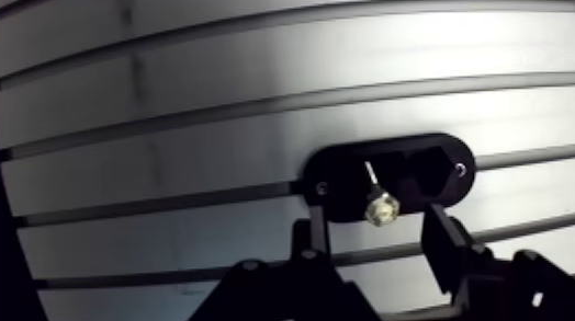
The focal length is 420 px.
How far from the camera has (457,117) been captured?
239 mm

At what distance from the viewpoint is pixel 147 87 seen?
9.47 inches

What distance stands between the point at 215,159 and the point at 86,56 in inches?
4.32

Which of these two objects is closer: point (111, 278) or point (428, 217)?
point (428, 217)

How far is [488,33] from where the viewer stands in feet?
0.749

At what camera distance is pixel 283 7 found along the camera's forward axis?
23.0 cm

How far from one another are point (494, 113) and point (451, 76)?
0.121ft

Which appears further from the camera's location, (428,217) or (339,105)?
(339,105)

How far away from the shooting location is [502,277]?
0.113 meters

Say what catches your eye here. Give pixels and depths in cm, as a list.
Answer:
- small silvery hex-headed bolt (381, 207): 19.5 cm
- black oval plate (334, 174): 23.5 cm

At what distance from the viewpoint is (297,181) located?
251 millimetres

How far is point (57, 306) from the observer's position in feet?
0.890

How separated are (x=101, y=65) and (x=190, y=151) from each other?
0.261 ft

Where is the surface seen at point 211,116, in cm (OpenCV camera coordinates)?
(-4.5, -2.6, 24.8)

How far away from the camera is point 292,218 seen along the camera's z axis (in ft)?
0.828

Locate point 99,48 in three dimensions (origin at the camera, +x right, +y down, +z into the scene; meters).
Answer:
(-0.118, -0.071, 0.239)

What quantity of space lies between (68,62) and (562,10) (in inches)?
12.95

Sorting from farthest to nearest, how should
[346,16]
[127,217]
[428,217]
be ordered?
[127,217] > [346,16] > [428,217]
